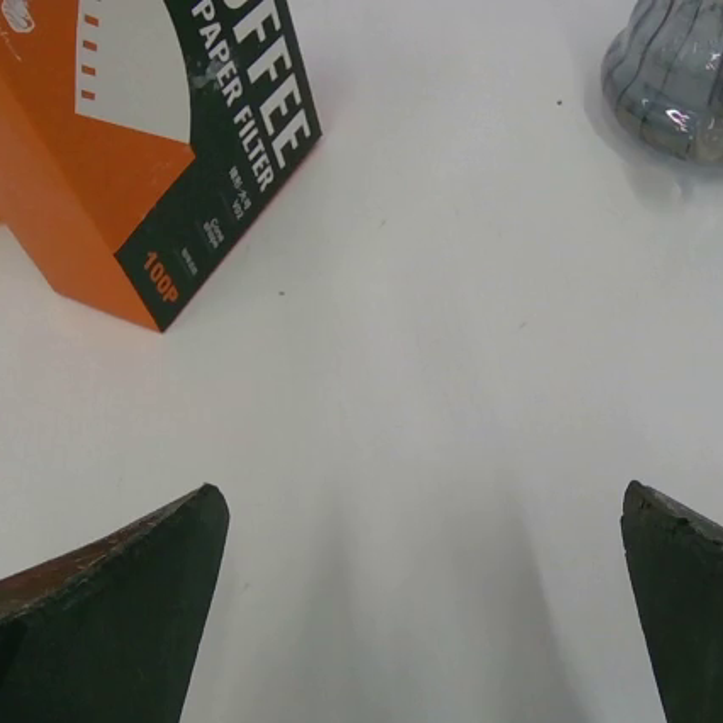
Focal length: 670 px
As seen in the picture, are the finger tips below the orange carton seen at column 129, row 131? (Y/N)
Y.

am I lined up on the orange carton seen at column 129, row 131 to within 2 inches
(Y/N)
N

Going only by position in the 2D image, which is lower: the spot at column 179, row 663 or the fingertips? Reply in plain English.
In the 2D image, the spot at column 179, row 663 appears lower than the fingertips.

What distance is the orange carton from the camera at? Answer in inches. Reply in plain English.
The orange carton has a depth from the camera of 8.4 inches.

